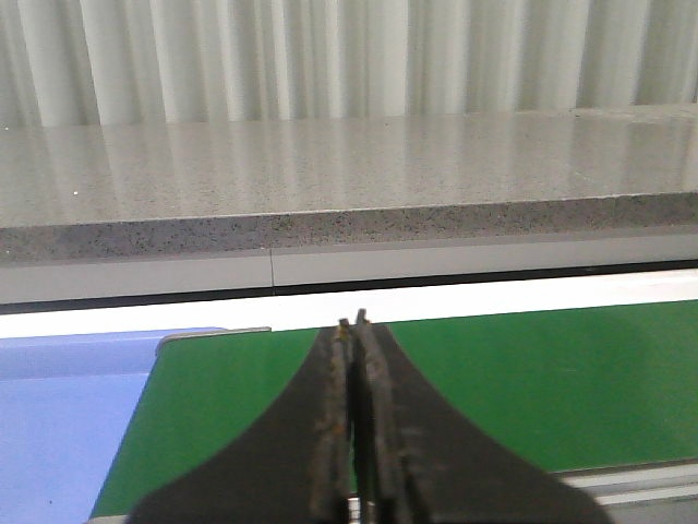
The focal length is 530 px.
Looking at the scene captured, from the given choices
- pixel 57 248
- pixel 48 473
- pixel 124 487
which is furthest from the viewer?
pixel 57 248

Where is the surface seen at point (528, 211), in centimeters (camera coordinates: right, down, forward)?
(18.9, -2.8, 56.7)

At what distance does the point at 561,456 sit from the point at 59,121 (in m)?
1.051

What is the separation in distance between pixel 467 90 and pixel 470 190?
19.14 inches

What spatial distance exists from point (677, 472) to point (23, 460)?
1.290 feet

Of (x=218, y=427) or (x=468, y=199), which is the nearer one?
(x=218, y=427)

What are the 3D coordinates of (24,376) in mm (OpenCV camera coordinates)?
(-266, 113, 441)

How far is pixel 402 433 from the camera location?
0.074 metres

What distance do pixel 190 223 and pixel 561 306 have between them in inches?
15.03

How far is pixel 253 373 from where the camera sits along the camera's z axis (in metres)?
0.342

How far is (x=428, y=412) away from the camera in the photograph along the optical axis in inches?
3.16

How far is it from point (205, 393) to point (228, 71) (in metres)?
0.785

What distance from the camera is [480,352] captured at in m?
0.357

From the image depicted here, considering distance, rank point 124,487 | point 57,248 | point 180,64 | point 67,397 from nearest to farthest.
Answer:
point 124,487, point 67,397, point 57,248, point 180,64

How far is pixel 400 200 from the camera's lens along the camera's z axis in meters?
0.574

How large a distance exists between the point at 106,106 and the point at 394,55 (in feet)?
1.786

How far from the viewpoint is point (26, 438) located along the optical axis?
1.246ft

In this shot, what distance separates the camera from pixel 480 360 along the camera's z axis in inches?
13.71

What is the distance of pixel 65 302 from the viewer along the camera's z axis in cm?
57.0

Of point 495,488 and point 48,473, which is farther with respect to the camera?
point 48,473

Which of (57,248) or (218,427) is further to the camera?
(57,248)

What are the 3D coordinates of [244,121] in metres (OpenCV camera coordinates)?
(-0.201, -0.222, 1.026)

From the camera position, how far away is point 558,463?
267mm
